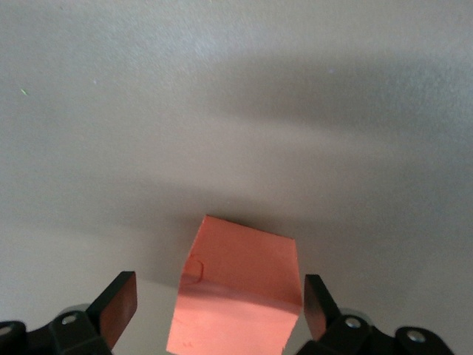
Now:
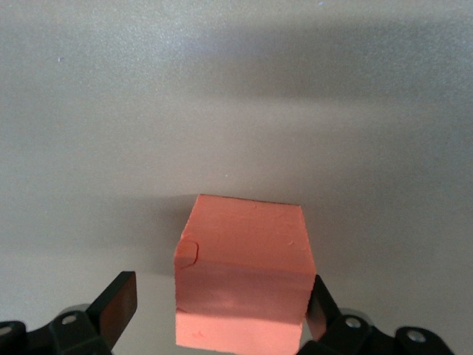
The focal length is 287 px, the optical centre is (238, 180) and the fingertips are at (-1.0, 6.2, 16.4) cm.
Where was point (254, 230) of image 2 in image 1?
[252, 257]
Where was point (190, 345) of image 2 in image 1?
[178, 352]
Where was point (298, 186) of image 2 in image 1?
[294, 218]
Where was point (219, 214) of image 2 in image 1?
[223, 237]
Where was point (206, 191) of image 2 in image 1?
[211, 212]
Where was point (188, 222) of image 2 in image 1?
[195, 241]
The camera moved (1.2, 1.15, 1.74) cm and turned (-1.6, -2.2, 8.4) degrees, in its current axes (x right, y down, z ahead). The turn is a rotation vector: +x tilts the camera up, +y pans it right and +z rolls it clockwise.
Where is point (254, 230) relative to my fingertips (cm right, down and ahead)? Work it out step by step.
In image 1: (252, 257)
Lens distortion: small
Without the rotation = (252, 257) rotated by (1.6, 2.2, -8.4) degrees = (273, 245)
Parallax in x = 273 - 254 = 19 px
Pixels from centre = 273 - 238 = 35 px
Depth = (focal length * move right - pixels from centre * move ahead) / parallax = (287 * 1.2 - 35 * 1.74) / 19 = (344.4 - 60.9) / 19 = 283.5 / 19 = 14.9 cm
Right of the camera = (x - centre x) * depth / focal length = (254 - 238) * 14.9 / 287 = 0.8 cm
Down from the camera = (y - centre y) * depth / focal length = (230 - 180) * 14.9 / 287 = 2.6 cm
Offset = (right, down, depth) - fingertips = (0.8, 2.6, 14.9) - (-1.0, 6.2, 16.4) = (1.8, -3.6, -1.5) cm
Is that point where the fingertips would close? no
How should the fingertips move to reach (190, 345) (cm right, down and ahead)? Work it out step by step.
In image 1: (178, 352)
Lens distortion: small
Without the rotation = (178, 352) rotated by (1.6, 2.2, -8.4) degrees = (215, 346)
Parallax in x = 215 - 190 = 25 px
Pixels from centre = 215 - 238 = -23 px
Depth = (focal length * move right - pixels from centre * move ahead) / parallax = (287 * 1.2 - (-23) * 1.74) / 25 = (344.4 - (-40.02)) / 25 = 384.42 / 25 = 15.4 cm
Right of the camera = (x - centre x) * depth / focal length = (190 - 238) * 15.4 / 287 = -2.6 cm
Down from the camera = (y - centre y) * depth / focal length = (345 - 180) * 15.4 / 287 = 8.9 cm
Offset = (right, down, depth) - fingertips = (-2.6, 8.9, 15.4) - (-1.0, 6.2, 16.4) = (-1.6, 2.7, -1.0) cm
Is that point where the fingertips would close? no
